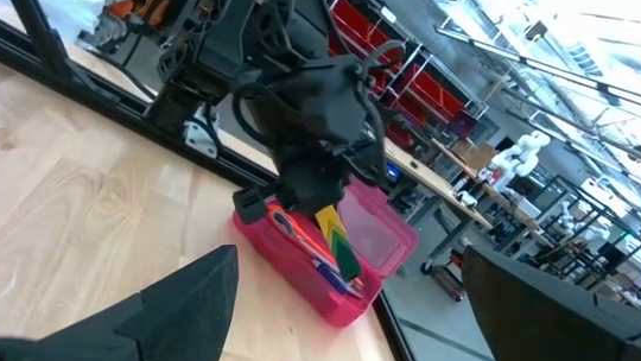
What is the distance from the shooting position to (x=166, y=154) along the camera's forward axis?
529 millimetres

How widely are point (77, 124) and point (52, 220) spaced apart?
177mm

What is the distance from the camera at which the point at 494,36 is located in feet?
16.079

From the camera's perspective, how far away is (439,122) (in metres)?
4.506

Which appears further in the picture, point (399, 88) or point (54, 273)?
point (399, 88)

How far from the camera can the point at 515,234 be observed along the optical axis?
11.275ft

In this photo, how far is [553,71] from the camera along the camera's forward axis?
186.18 inches

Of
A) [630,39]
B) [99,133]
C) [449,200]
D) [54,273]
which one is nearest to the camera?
[54,273]

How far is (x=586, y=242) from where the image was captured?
15.894ft

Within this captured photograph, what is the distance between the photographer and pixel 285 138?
381 mm

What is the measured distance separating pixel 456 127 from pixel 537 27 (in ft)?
5.048

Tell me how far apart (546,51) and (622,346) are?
5.565 meters

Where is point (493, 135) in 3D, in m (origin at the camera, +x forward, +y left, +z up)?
(5.085, -2.258, 0.579)

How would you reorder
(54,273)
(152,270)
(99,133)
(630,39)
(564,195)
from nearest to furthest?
1. (54,273)
2. (152,270)
3. (99,133)
4. (630,39)
5. (564,195)

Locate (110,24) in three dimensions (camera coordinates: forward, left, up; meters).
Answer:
(2.705, 1.485, 1.104)

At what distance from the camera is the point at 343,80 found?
33.5 centimetres

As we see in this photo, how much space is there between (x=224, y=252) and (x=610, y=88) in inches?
221.36

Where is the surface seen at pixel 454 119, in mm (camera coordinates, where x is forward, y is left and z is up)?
(4477, -1534, 701)

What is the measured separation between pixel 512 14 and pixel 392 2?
1.408 meters

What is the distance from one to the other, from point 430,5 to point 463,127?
1692mm

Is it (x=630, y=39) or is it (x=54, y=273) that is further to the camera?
(x=630, y=39)

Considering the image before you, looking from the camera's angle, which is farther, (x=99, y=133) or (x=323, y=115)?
(x=99, y=133)

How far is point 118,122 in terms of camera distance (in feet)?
1.675
